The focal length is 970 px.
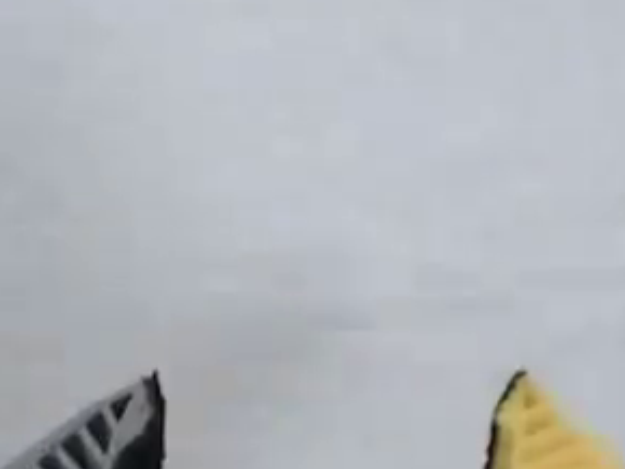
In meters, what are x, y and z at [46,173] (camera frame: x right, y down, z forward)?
(-0.062, -0.014, 0.223)

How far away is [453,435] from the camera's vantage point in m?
0.192

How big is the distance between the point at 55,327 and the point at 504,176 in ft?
0.364

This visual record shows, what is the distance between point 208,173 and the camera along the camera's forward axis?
0.678 feet

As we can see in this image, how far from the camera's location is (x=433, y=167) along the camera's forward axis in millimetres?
188

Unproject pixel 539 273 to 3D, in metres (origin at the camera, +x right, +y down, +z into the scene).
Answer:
(0.041, 0.007, 0.182)

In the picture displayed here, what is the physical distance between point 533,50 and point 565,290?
4.3 centimetres

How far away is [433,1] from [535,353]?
0.068 m

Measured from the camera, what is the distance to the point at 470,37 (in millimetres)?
183

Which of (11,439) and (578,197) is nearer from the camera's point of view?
(578,197)

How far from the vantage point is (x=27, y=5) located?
8.65 inches

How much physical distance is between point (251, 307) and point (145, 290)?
0.027 meters

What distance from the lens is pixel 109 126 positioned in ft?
0.706

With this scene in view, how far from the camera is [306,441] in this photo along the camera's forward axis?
20.4cm

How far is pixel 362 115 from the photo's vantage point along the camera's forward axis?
192mm

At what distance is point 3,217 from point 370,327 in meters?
0.095

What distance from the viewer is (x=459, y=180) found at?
18.6 cm

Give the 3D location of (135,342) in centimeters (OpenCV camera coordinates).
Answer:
(-4.0, 2.5, 21.9)

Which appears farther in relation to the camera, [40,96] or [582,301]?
[40,96]

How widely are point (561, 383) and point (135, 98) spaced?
106mm

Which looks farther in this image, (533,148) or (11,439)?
(11,439)
